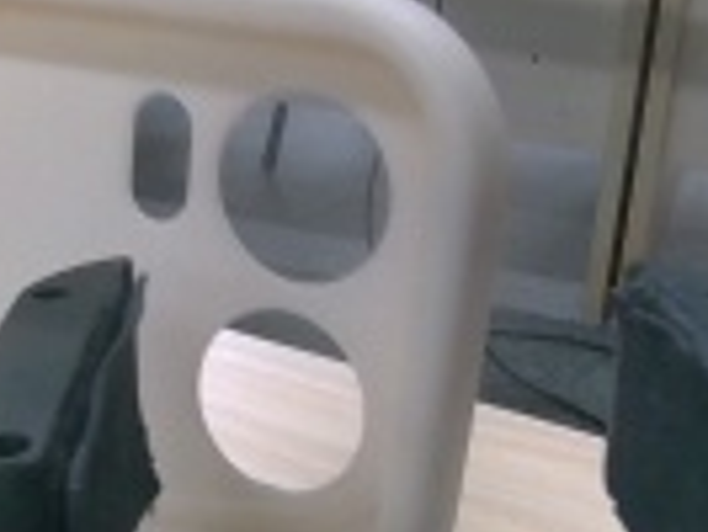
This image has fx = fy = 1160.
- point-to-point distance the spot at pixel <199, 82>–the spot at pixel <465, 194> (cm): 3
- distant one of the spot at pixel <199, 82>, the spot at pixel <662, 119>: spot at pixel <662, 119>
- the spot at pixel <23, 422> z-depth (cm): 7
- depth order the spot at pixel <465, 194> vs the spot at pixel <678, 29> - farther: spot at pixel <678, 29>
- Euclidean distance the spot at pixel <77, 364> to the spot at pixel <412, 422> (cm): 4
